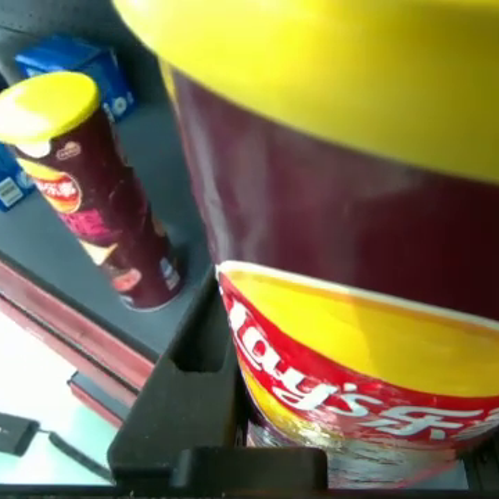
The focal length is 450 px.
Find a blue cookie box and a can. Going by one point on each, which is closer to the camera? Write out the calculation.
Blue cookie box: at (63, 53), depth: about 58.4 cm
Can: at (45, 117), depth: about 26.4 cm
Comparison: 26.4 < 58.4
Closer to the camera: can
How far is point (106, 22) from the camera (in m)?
0.59
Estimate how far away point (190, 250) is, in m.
0.50
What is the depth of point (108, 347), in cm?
43.3
